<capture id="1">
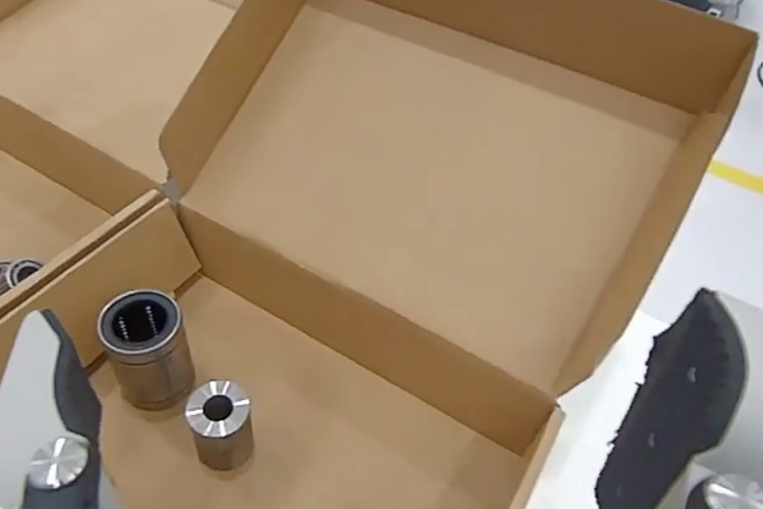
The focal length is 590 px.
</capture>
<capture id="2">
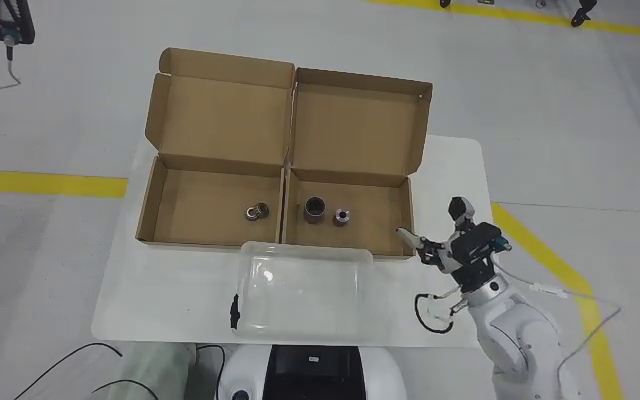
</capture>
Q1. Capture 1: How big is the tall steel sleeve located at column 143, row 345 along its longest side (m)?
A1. 0.082

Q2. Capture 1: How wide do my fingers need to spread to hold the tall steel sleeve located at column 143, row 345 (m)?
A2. 0.045

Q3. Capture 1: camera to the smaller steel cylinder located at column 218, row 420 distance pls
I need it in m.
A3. 0.369

